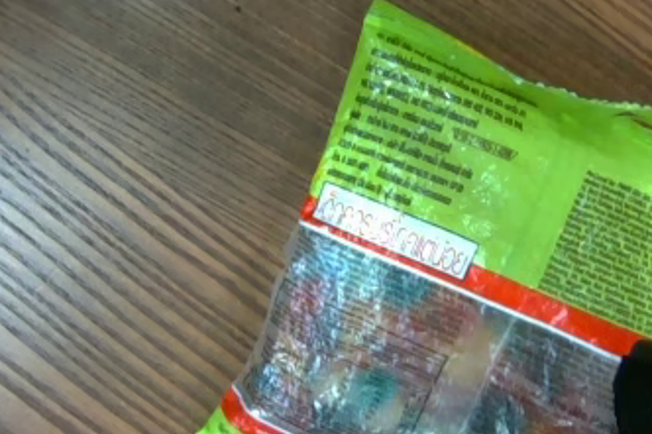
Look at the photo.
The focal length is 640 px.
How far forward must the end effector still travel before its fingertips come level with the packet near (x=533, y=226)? 90 mm
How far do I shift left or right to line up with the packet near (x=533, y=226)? 69 mm right
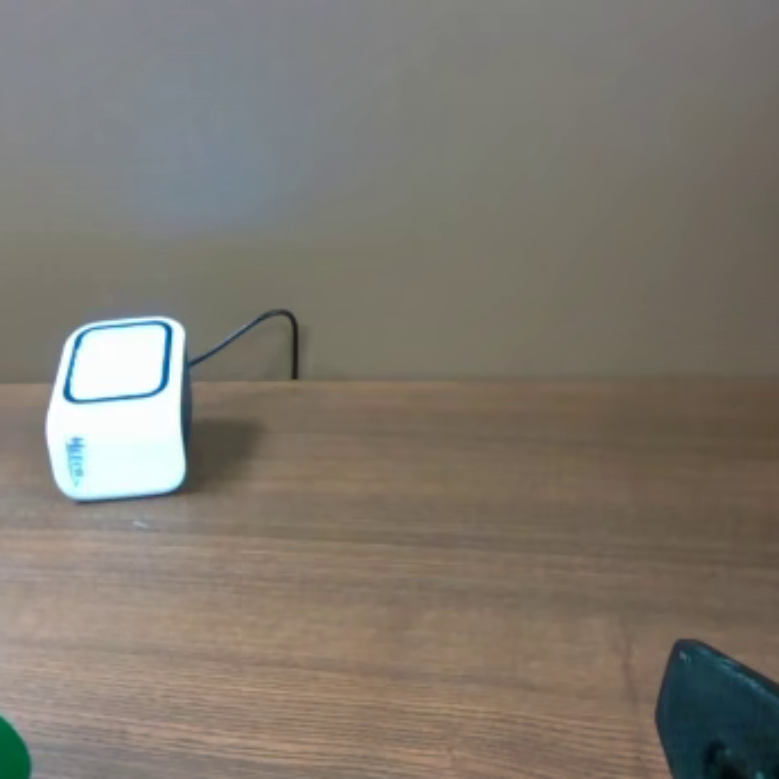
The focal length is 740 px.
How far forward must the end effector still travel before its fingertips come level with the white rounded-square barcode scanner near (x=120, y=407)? 365 mm
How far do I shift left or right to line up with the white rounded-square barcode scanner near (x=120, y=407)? 125 mm left
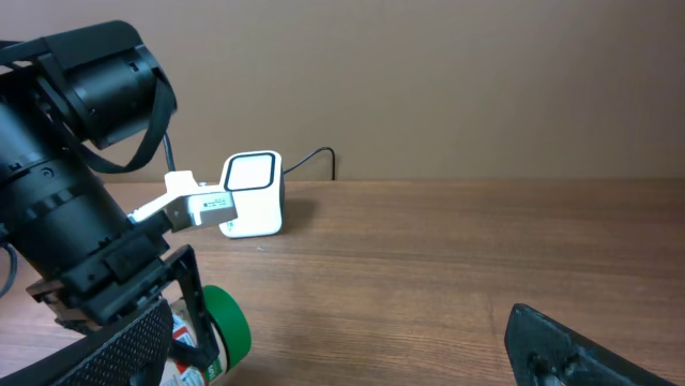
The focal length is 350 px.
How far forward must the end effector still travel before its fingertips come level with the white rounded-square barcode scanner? 413 mm
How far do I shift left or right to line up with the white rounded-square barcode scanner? 131 mm left
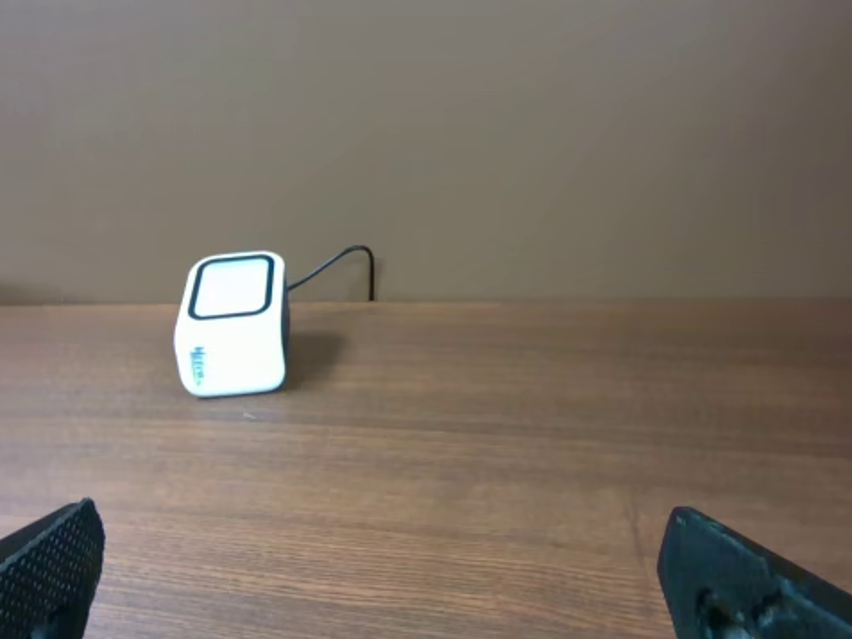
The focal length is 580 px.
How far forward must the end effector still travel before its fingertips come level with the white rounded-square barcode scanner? 367 mm
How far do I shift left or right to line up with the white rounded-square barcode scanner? 125 mm left
